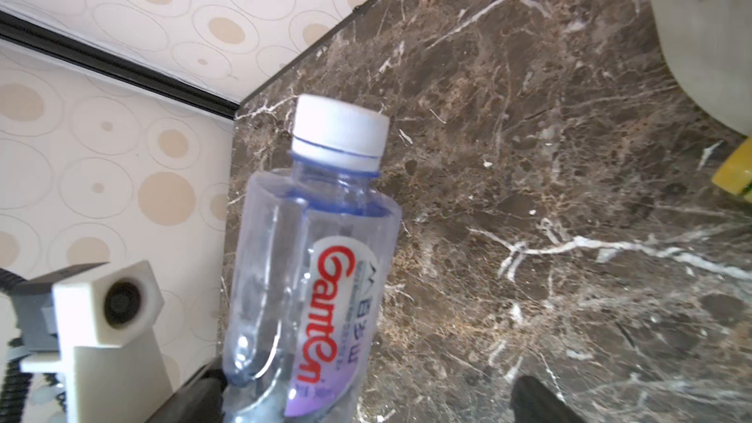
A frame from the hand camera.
Q: Between the claim that the white cap located at (x=337, y=131) is further left than the yellow cap located at (x=743, y=182) and the claim that the yellow cap located at (x=743, y=182) is further left than the white cap located at (x=337, y=131), which is correct, the first claim or the second claim?
A: The first claim
Q: Does the yellow cap located at (x=743, y=182) lie within pixel columns 0 to width / 2?
A: No
Q: If you moved straight from the lens to each object at the same pace, which trip, to the yellow cap located at (x=743, y=182) or the white cap located at (x=337, y=131), would be quicker?
A: The white cap
Q: In a camera coordinate system whose z axis points into the scene, would the yellow cap located at (x=743, y=182) sit at a lower z than the white cap located at (x=337, y=131)?
A: No
